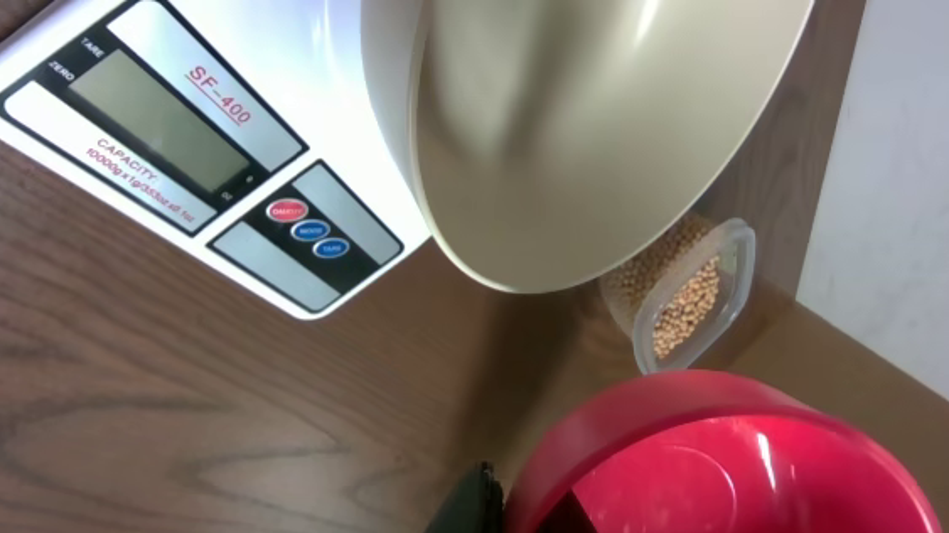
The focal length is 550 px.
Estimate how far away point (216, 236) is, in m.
0.21
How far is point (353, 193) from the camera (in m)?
0.23
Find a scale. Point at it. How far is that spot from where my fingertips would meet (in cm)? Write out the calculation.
Where the fingertips would meet: pixel (511, 498), depth: about 9.5 cm
Scale: pixel (304, 132), depth: about 19.7 cm
Ahead = object depth - fingertip depth = 19.7 - 9.5 = 10.2 cm
Right of the fingertips: about -7.6 cm
Down from the fingertips: about -9.6 cm
Total distance = sqrt(ahead^2 + right^2 + down^2) = sqrt(10.2^2 + (-7.6)^2 + (-9.6)^2) = 15.9 cm
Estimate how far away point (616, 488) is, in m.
0.10
